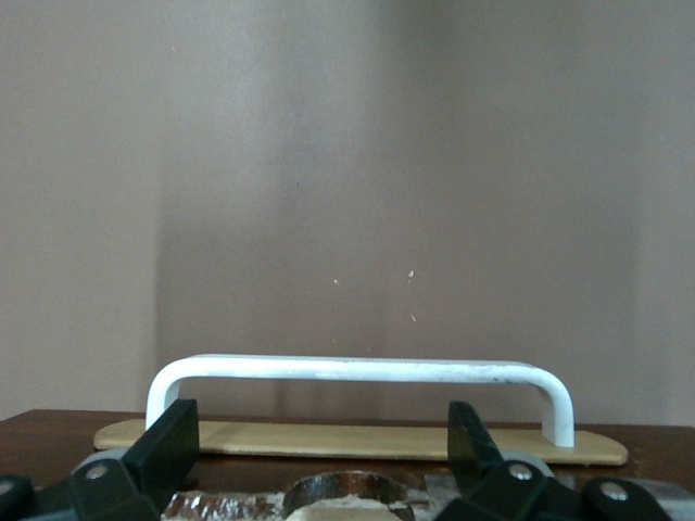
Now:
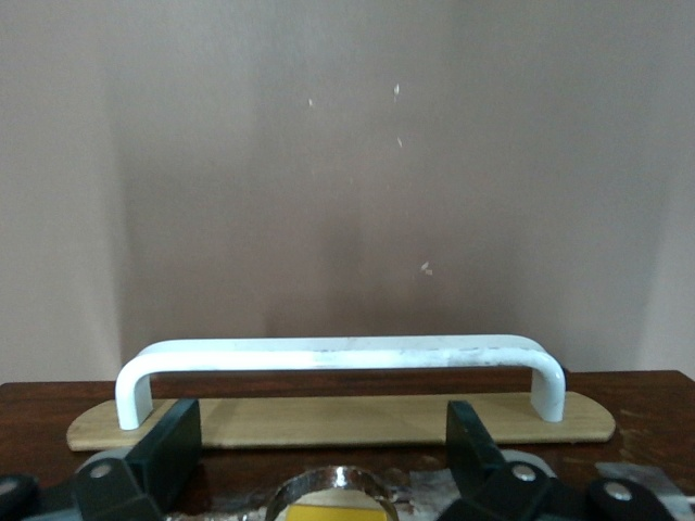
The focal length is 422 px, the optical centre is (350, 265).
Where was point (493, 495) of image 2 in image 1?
on the gripper
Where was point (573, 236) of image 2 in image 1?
[580, 409]
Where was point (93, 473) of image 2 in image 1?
on the gripper
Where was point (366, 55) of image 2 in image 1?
[385, 245]
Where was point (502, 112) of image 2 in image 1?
[504, 295]
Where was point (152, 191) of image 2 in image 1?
[187, 350]
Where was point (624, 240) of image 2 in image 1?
[631, 416]
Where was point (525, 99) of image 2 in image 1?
[524, 285]
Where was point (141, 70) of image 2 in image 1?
[194, 249]
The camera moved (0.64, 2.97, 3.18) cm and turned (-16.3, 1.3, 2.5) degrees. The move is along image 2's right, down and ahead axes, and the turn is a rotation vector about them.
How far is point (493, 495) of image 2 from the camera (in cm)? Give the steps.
In image 1: it moves with the camera, so can't triangulate
Depth ≈ 9.5 cm
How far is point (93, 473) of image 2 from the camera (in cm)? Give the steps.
In image 1: it moves with the camera, so can't triangulate
Depth ≈ 10.4 cm
